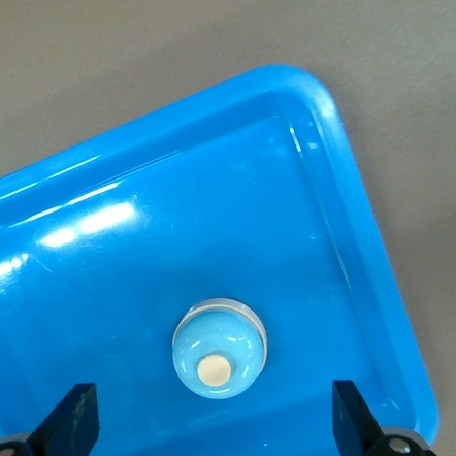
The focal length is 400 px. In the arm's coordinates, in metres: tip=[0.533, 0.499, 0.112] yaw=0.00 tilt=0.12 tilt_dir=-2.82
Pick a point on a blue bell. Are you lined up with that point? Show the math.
Blue bell: at (220, 348)
Spot straight below the gripper: (238, 314)
Offset right in the image ≈ -0.009 m
Offset up in the image ≈ -0.015 m
Image right, in the arm's axes = (cos(yaw), sin(yaw)) = (cos(0.00), sin(0.00)) = (1.000, 0.000)
Image up, in the arm's axes = (-sin(yaw), cos(yaw)) = (0.000, 1.000)
Move = offset right * image right + offset up * image up = -0.009 * (1.000, 0.000) + (-0.015) * (0.000, 1.000) = (-0.009, -0.015) m
New position = tip + move = (0.533, 0.499) + (-0.009, -0.015) = (0.524, 0.484) m
Distance to move = sqrt((-0.009)^2 + (-0.015)^2) = 0.017 m
Lined up (within 0.02 m)? 0.017 < 0.02, so yes
